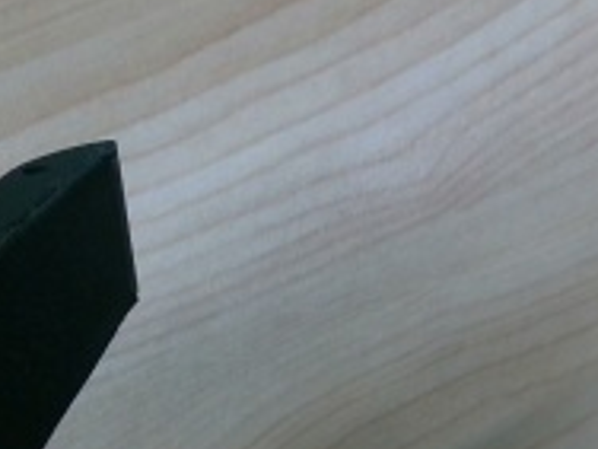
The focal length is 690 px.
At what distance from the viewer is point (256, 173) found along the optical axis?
6.30 inches

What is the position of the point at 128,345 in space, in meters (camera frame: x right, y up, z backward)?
(-0.034, -0.024, -0.149)

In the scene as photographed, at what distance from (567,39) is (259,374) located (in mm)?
107

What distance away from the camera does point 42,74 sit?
180 millimetres

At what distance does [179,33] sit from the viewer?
7.06 inches

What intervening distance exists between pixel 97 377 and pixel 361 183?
0.067 metres

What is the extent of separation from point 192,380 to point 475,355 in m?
0.057

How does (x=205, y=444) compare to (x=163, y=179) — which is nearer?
(x=205, y=444)

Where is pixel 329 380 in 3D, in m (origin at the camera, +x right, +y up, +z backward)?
(0.007, -0.031, -0.140)

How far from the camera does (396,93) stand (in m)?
0.162

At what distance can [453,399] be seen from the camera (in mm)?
134

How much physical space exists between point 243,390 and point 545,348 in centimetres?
6.0

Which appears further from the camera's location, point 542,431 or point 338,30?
point 338,30

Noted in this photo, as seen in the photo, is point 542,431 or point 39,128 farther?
point 39,128

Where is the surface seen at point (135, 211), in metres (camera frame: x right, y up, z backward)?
(-0.036, 0.003, -0.161)

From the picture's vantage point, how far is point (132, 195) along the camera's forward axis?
0.163m

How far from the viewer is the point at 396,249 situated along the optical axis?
148 millimetres

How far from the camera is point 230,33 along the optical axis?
177 millimetres

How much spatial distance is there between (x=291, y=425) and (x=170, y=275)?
4.1 cm

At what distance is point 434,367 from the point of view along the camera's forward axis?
0.137 meters

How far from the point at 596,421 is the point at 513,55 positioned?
0.282ft
